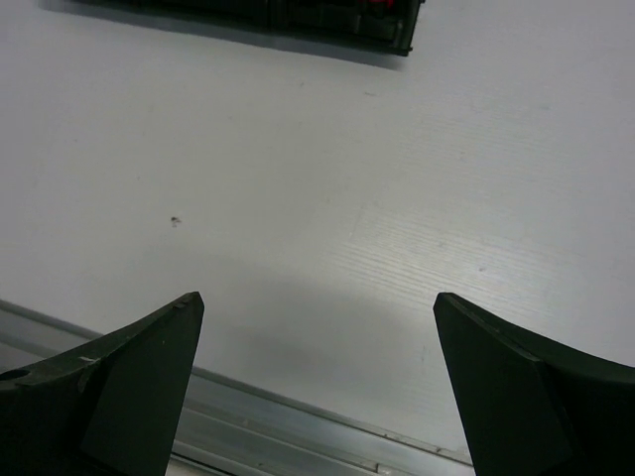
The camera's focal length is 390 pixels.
camera to the point at x=551, y=360 distance pls
Measure in inches.
3.1 in, roughly.
Looking at this photo, would you say the point at x=154, y=104 is nearer to the camera than the point at x=405, y=34? (yes/no)
no
Depth to the point at x=427, y=383, please. Measure in inches.
Around 12.5 in.
Given the point at x=467, y=256 and the point at x=586, y=416, return the one closer to the camera.
Should be the point at x=586, y=416.
Estimate the distance from the camera to the point at x=119, y=319. Measure in inches.
Looks like 13.6 in.
